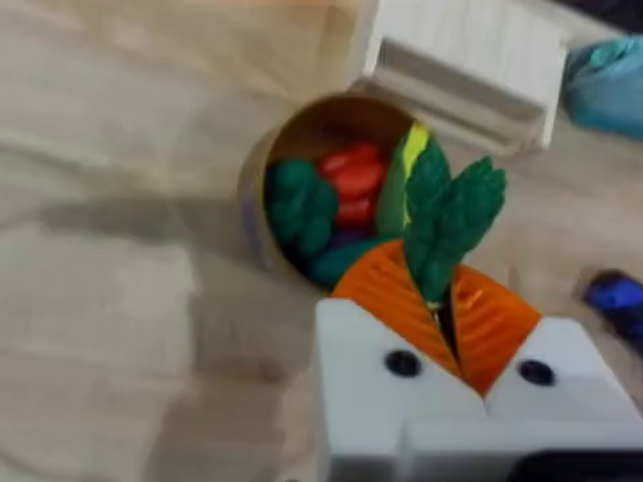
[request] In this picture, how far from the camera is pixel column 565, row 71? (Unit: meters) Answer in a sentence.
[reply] In camera coordinates, pixel column 565, row 71 has a depth of 0.505 m.
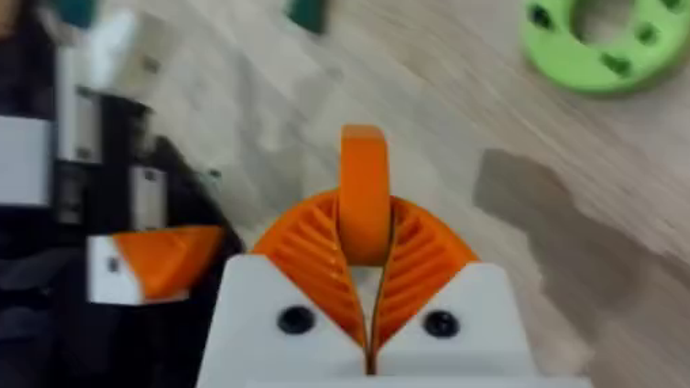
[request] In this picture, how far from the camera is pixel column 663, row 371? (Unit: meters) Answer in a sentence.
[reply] In camera coordinates, pixel column 663, row 371 has a depth of 0.268 m.
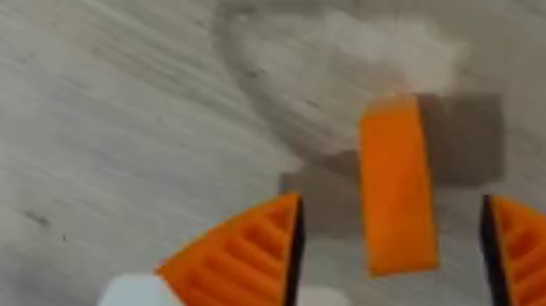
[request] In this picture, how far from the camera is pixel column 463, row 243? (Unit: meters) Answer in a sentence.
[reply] In camera coordinates, pixel column 463, row 243 has a depth of 0.259 m.
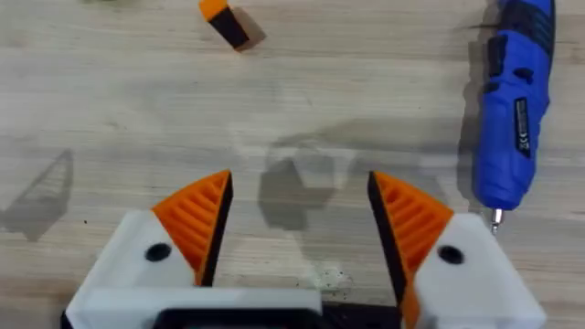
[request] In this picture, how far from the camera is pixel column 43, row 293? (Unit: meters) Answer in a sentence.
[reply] In camera coordinates, pixel column 43, row 293 has a depth of 0.364 m.
